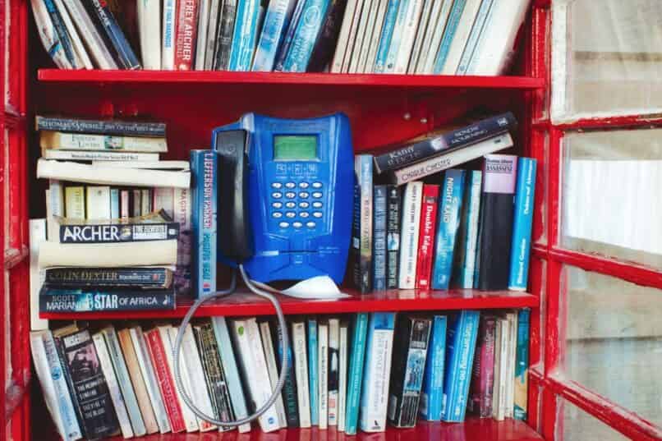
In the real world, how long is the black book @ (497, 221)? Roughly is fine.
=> 0.2 m
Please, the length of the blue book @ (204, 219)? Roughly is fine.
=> 0.2 m
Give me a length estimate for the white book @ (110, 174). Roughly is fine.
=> 0.2 m
